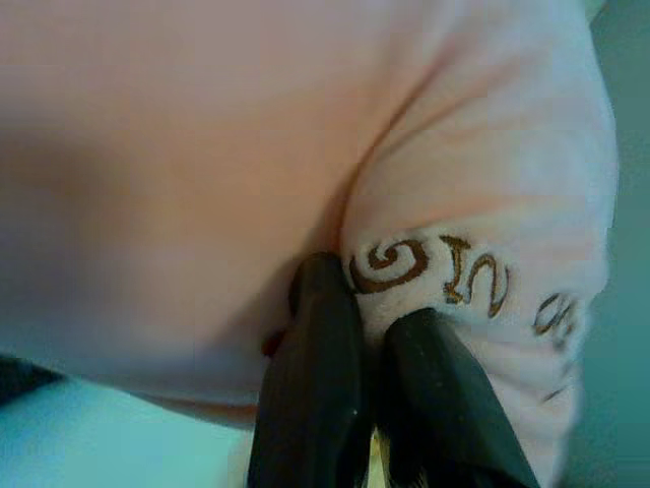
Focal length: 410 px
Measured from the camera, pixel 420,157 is 9.3 cm away.
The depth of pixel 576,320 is 11.0 cm.
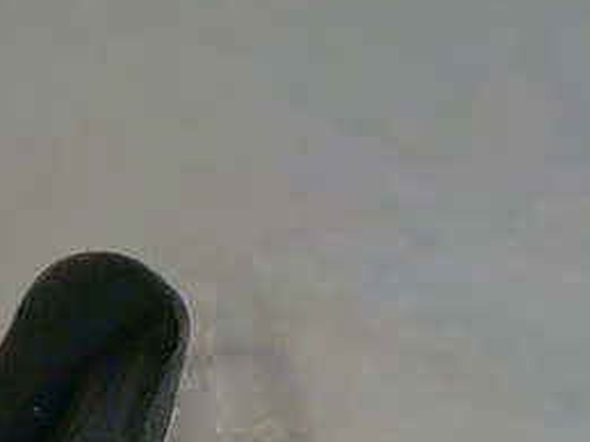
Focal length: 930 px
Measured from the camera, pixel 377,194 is 53.1 cm away.
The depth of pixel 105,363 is 8.3 cm.
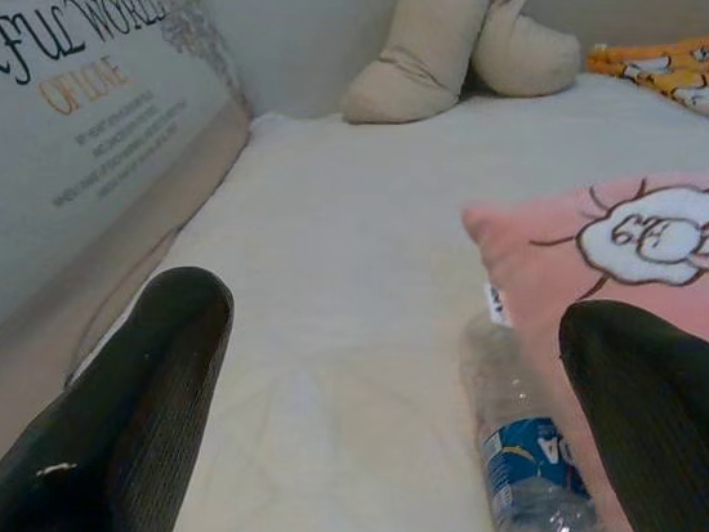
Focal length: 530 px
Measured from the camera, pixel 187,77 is 91.5 cm away.
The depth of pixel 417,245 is 60.0 cm.
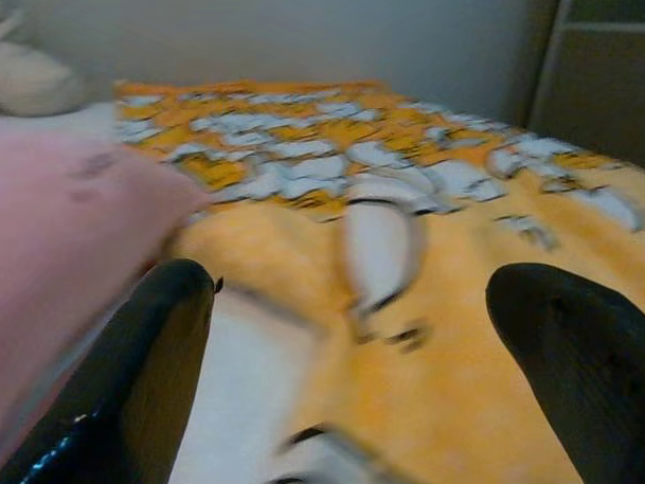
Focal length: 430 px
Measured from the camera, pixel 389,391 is 26.2 cm away.
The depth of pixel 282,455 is 24.8 cm.
